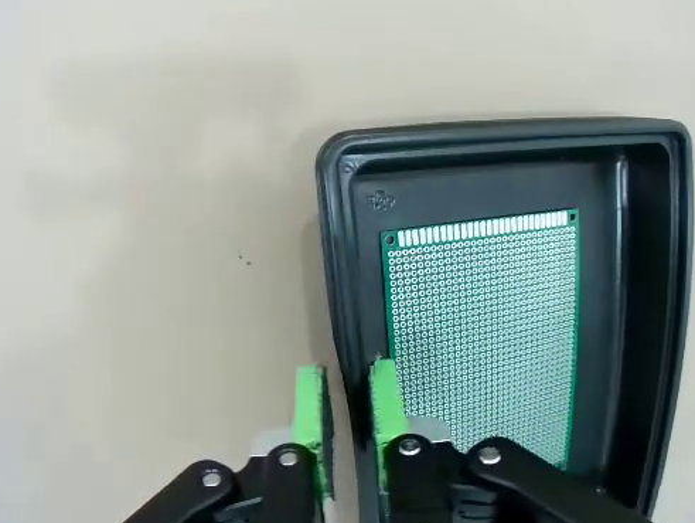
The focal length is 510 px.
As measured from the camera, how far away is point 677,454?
0.741ft

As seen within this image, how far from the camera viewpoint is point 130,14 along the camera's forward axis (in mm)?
132

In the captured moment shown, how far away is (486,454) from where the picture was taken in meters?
0.100

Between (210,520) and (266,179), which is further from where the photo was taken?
(266,179)

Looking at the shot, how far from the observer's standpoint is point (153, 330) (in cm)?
15.1

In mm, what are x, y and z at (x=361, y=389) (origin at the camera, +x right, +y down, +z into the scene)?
(4, 36, 142)

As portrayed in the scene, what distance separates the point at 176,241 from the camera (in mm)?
148

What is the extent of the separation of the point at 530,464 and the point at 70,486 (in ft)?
0.505

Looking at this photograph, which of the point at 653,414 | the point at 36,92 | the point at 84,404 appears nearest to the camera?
the point at 36,92

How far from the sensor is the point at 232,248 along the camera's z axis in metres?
0.153

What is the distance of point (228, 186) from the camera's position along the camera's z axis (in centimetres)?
14.9

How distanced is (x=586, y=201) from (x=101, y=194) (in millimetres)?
163

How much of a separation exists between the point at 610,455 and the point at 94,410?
0.667 feet

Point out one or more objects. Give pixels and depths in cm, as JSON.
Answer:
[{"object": "green board", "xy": [481, 330], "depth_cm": 17.1}]

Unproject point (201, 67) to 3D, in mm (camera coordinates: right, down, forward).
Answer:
(-44, -57, 141)

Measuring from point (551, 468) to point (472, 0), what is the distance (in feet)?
0.477

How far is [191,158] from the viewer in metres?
0.145
